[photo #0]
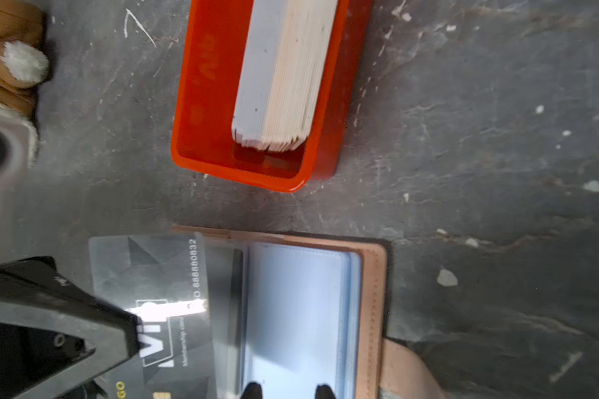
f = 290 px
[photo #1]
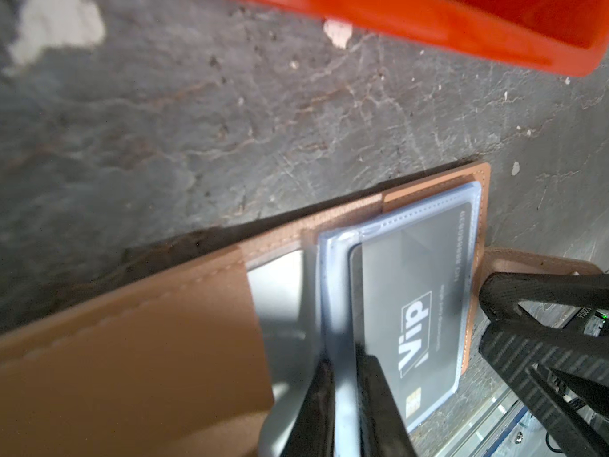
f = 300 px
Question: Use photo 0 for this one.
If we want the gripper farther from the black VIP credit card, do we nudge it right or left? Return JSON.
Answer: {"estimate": "right"}

